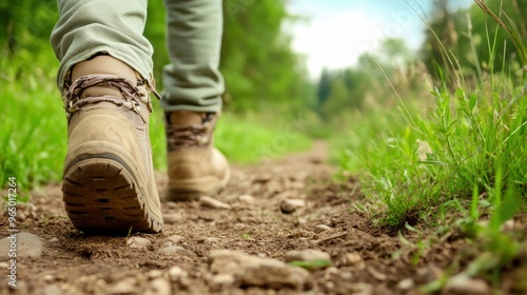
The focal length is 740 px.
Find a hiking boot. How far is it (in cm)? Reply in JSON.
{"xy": [109, 156], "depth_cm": 77.6}
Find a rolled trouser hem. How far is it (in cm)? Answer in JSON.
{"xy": [109, 52], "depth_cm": 84.0}
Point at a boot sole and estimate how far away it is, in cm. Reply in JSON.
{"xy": [105, 197], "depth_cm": 78.4}
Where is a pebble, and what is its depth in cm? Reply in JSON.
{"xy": [256, 270], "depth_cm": 66.8}
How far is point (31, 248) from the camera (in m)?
0.80
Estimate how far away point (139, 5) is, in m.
0.88
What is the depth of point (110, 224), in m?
0.84
